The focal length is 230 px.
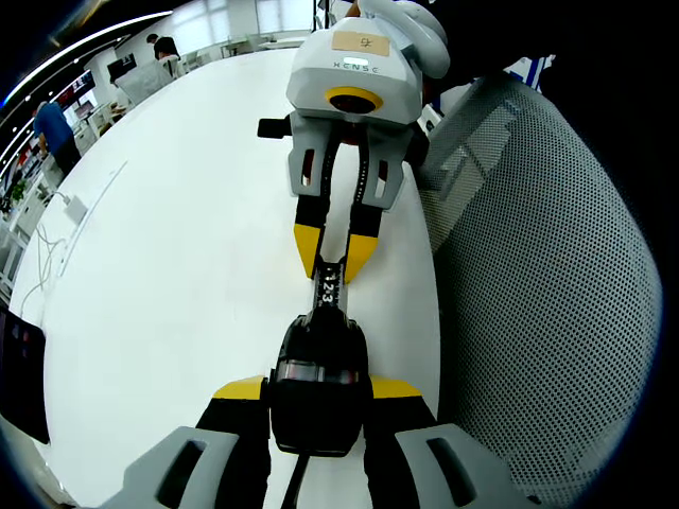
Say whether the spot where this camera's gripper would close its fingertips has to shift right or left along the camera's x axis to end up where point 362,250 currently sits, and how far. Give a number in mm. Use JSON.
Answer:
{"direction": "right", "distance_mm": 23}

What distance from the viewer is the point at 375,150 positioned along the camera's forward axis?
0.140m

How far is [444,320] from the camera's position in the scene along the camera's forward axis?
0.654 ft

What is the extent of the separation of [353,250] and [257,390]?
0.118 metres

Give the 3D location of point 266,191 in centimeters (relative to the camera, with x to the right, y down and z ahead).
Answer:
(-7.0, -8.9, 24.9)

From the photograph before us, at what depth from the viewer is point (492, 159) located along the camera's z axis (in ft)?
0.559

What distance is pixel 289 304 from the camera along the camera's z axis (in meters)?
0.187

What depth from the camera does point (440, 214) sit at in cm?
24.3

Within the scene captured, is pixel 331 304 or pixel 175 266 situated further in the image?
pixel 175 266

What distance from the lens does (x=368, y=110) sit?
9.4 centimetres

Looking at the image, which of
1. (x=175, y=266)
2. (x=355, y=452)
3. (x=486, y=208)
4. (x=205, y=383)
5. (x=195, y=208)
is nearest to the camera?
(x=355, y=452)

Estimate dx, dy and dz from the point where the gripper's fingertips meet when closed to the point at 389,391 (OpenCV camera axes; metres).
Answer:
(0.023, -0.005, -0.032)

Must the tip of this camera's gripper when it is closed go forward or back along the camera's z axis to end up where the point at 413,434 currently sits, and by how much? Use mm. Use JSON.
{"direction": "back", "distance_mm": 62}

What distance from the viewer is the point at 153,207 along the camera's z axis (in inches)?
9.56

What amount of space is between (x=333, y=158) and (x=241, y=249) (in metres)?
0.123

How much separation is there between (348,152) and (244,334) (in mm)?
266

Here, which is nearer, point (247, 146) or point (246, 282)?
point (246, 282)

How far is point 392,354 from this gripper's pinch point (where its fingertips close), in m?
0.074

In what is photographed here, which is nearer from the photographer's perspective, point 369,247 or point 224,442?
point 224,442

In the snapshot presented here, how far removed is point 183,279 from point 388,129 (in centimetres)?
22.5

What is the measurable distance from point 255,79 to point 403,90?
0.744m

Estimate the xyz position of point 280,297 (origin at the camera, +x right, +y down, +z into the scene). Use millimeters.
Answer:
(-40, 26, 190)

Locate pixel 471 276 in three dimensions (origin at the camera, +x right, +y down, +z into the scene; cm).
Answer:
(13.9, 0.8, 18.6)

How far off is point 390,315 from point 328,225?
10.7 centimetres

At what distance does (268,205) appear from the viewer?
0.781 feet

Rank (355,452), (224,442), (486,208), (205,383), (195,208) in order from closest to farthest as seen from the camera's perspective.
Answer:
(224,442), (355,452), (205,383), (486,208), (195,208)

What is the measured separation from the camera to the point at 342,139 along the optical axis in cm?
16.0
